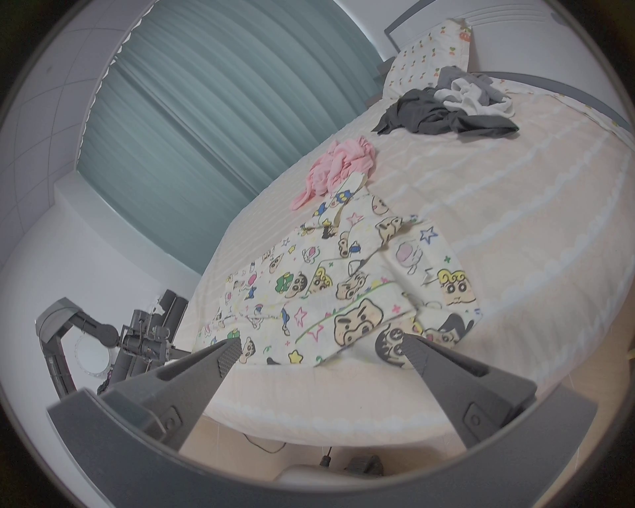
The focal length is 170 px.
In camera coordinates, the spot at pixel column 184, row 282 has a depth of 2.049 metres.
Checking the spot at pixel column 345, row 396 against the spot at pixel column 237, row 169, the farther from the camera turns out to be the spot at pixel column 237, row 169.
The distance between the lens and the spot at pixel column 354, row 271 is 0.240 metres.
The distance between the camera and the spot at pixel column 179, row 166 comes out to 1.304 metres.
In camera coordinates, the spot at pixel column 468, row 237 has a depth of 0.158 metres.
